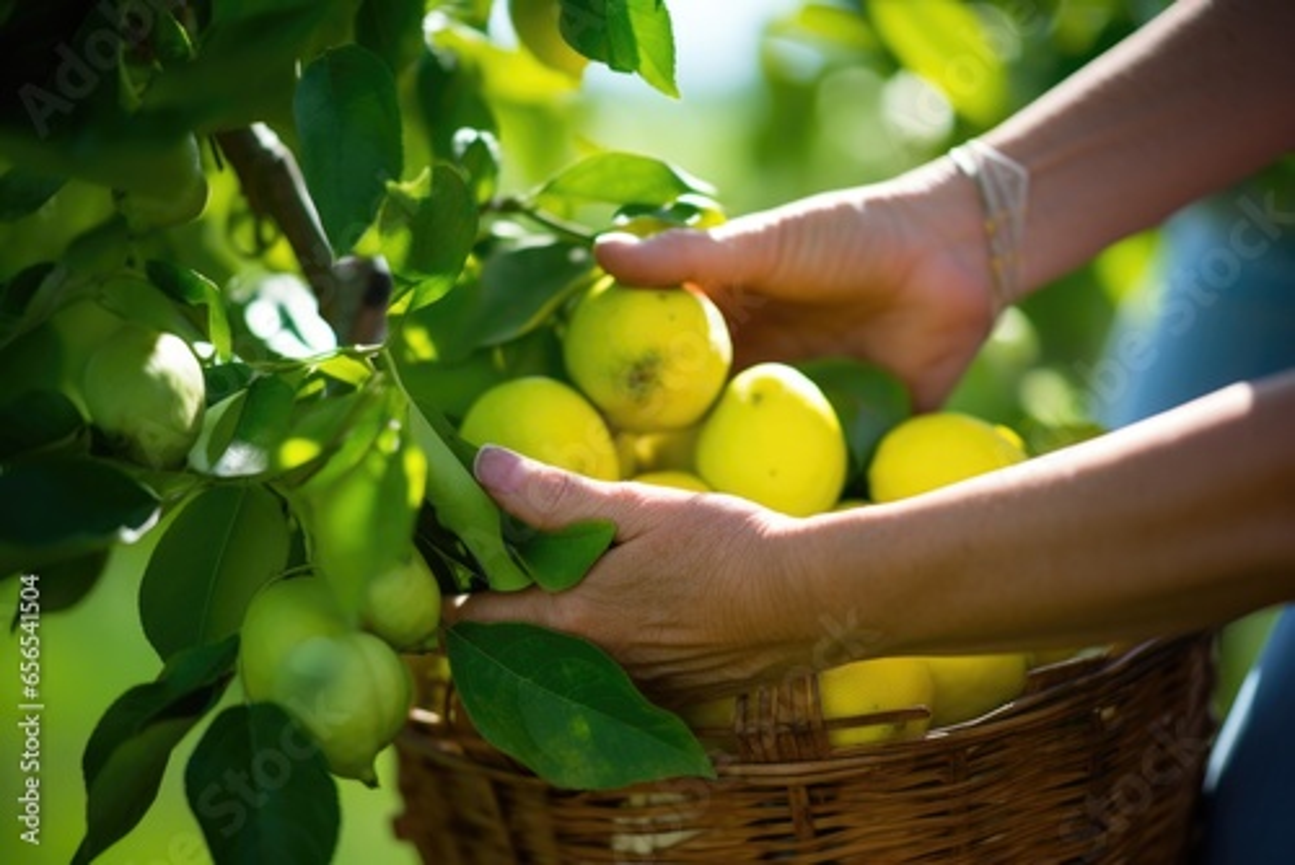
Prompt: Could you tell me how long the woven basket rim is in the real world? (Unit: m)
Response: 0.314 m

